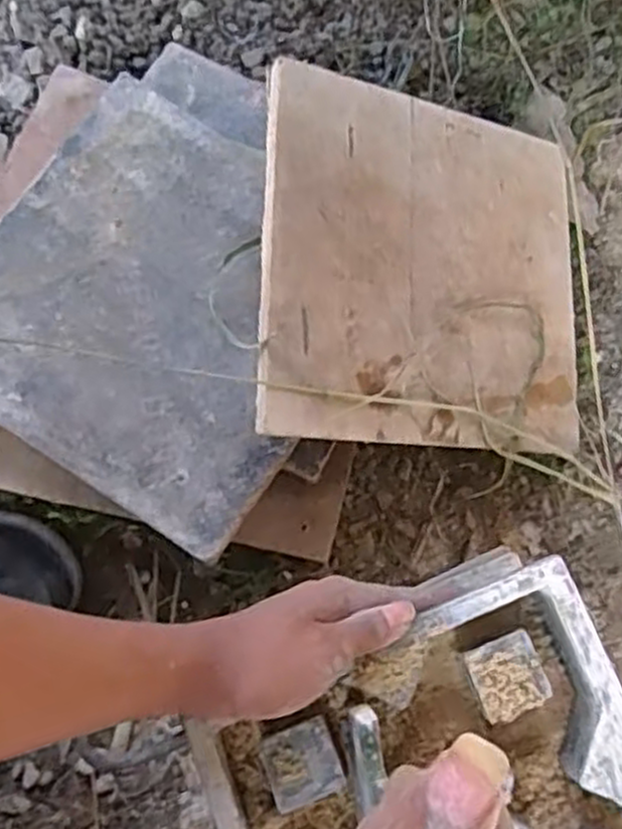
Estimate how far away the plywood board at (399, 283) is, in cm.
54.6
